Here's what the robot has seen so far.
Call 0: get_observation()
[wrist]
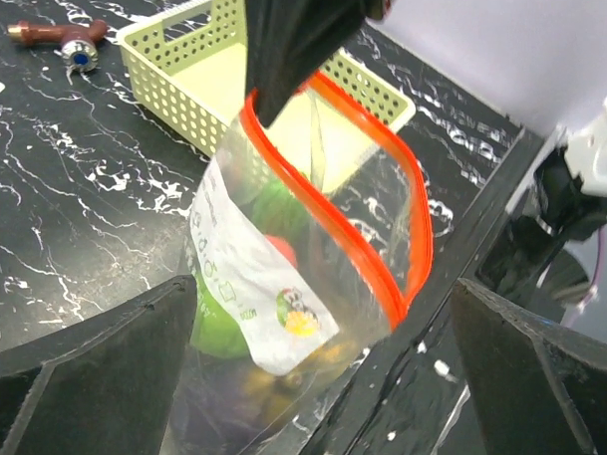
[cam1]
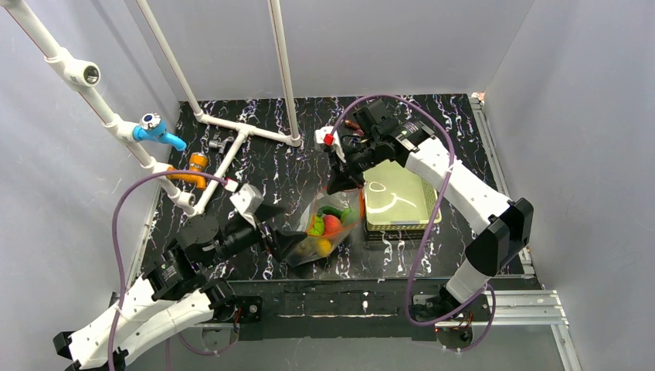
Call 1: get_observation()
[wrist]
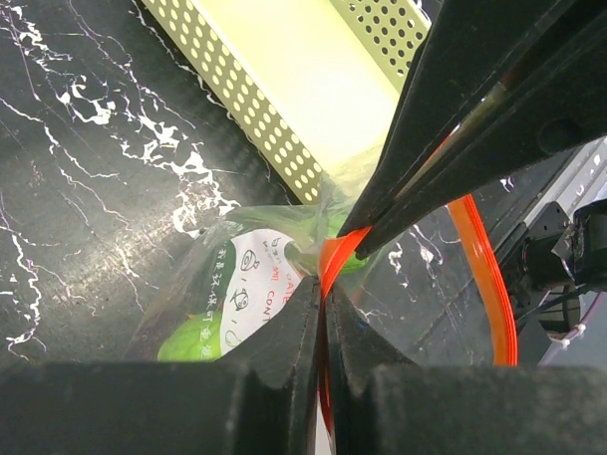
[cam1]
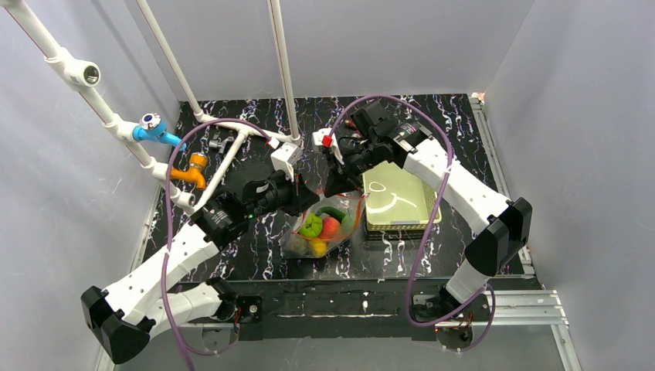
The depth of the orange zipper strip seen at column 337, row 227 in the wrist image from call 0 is 181 millimetres.
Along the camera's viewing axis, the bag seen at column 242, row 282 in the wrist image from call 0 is 217 millimetres out.
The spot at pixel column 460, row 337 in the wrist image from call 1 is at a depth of 459 millimetres.
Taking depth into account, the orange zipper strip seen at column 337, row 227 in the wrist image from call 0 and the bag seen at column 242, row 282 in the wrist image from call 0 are 64 millimetres apart.
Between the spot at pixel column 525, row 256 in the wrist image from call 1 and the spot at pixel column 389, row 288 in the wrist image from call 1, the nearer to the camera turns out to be the spot at pixel column 389, row 288 in the wrist image from call 1.
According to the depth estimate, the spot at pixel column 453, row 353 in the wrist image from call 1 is 450 millimetres from the camera.
